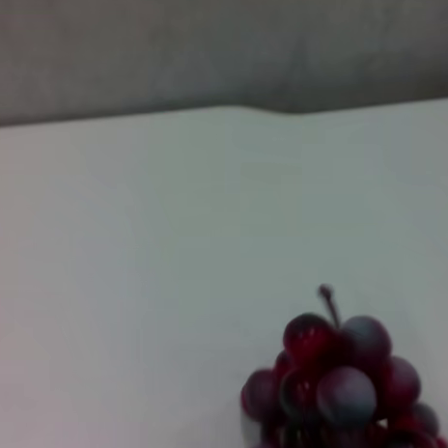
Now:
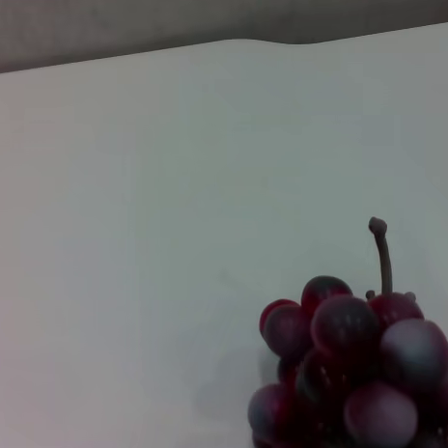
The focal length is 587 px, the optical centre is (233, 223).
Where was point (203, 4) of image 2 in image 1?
[201, 73]
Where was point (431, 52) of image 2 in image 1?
[415, 128]
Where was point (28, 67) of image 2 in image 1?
[29, 123]
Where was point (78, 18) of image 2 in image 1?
[81, 81]
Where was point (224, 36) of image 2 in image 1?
[220, 102]
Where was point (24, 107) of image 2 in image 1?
[23, 163]
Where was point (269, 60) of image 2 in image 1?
[262, 128]
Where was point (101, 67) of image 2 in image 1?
[100, 126]
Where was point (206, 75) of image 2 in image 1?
[201, 140]
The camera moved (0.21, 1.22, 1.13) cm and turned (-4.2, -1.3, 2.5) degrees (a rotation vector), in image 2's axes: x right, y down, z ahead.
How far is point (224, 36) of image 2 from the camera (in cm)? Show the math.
In image 1: (220, 102)
Lens distortion: small
Corrected for the turn = (220, 102) rotated by (4.2, 1.3, -2.5) degrees = (227, 57)
Shift in y = 57 - 36 = 21 px
Pixels from centre = 57 - 223 = -166 px
Depth = (focal length * move down - pixels from centre * move ahead) / shift = (587 * 1.22 - (-166) * 1.13) / 21 = (716.14 - (-187.58)) / 21 = 903.72 / 21 = 43.0 cm
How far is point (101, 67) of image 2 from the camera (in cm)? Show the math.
In image 1: (100, 126)
Lens distortion: small
Corrected for the turn = (100, 126) rotated by (4.2, 1.3, -2.5) degrees = (107, 87)
Shift in y = 87 - 67 = 20 px
Pixels from centre = 87 - 223 = -136 px
Depth = (focal length * move down - pixels from centre * move ahead) / shift = (587 * 1.22 - (-136) * 1.13) / 20 = (716.14 - (-153.68)) / 20 = 869.82 / 20 = 43.5 cm
